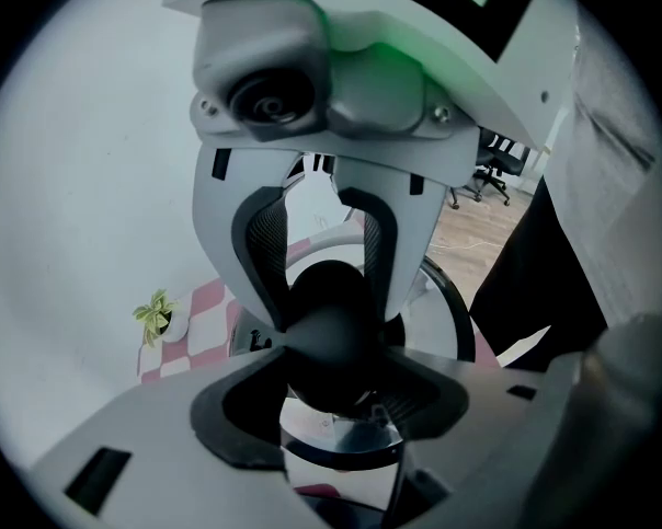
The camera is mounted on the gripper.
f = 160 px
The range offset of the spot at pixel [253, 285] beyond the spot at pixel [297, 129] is 47 mm.
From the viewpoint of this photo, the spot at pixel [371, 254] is 103 mm away.
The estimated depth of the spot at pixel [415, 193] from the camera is 72 mm.
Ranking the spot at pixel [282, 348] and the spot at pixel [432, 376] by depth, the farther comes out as the spot at pixel [282, 348].
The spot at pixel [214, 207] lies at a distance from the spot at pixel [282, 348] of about 82 mm.
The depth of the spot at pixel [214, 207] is 71 mm.
